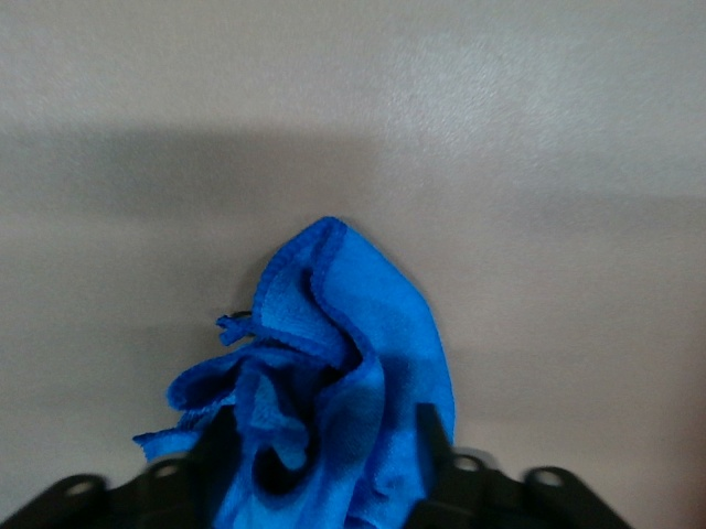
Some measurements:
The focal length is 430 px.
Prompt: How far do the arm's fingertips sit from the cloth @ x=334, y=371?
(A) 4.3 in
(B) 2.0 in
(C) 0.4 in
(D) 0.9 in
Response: D

